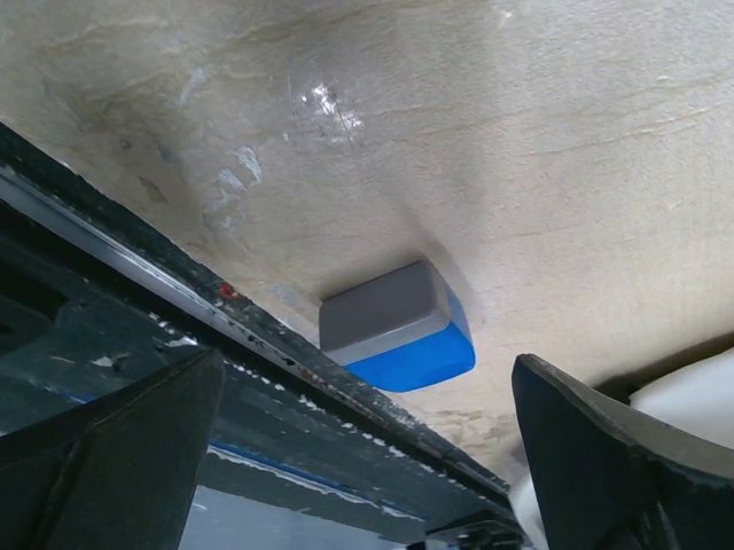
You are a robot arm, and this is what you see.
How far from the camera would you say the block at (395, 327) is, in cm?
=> Somewhere near 15.7 cm.
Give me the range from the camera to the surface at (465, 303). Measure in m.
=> The surface at (465, 303) sits about 0.186 m away.
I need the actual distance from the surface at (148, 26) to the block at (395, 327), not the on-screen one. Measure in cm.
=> It's about 10.2 cm.
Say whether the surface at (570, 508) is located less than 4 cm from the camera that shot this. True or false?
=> false
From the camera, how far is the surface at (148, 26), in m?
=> 0.099 m or so.
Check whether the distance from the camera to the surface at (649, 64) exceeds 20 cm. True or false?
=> false
